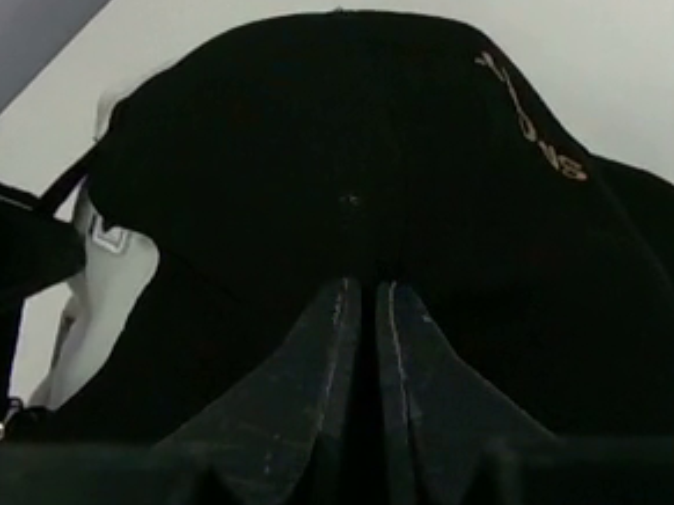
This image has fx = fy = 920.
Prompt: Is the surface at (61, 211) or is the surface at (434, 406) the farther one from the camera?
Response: the surface at (61, 211)

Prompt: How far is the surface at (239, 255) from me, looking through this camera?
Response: 187 millimetres

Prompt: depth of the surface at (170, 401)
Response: 182 millimetres

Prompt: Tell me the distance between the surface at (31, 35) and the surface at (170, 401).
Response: 504 millimetres

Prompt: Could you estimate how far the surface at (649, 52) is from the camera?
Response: 450 millimetres

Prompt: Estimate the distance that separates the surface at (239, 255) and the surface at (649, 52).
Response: 333 millimetres

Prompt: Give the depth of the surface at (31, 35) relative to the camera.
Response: 620 millimetres

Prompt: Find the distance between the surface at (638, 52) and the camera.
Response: 452 millimetres

